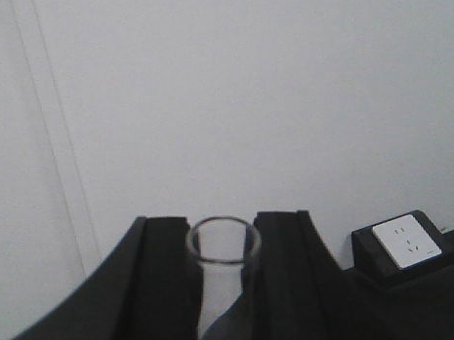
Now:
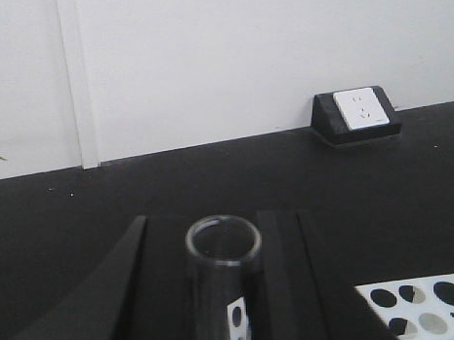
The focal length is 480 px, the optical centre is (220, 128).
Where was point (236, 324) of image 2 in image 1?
moved
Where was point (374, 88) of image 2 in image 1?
[414, 213]
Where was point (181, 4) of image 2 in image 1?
[193, 165]
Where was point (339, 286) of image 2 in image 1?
on the gripper
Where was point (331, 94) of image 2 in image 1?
[369, 228]
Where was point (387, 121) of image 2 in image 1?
[439, 251]
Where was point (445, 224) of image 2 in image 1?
out of view
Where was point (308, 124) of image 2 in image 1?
[351, 266]
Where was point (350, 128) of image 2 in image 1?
[400, 266]
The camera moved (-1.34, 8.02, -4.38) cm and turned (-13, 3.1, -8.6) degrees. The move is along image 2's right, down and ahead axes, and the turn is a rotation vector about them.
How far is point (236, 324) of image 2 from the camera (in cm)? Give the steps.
Same point in image 1: it moved, so can't triangulate
Estimated depth ≈ 9.8 cm
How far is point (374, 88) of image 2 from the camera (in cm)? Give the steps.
Same point in image 1: (414, 213)
Lens distortion: small
With the camera's turn undone = (414, 213) rotated by (13, -3.1, 8.6) degrees = (375, 128)
Disparity in y = 128 − 88 = 40 px
Pixels from centre = 128 − 128 = 0 px
Depth = (focal length × move down − pixels from centre × move ahead) / disparity = (480 × 8.02 − 0 × (-4.38)) / 40 = (3849.6 − 0) / 40 = 3849.6 / 40 = 96.2 cm
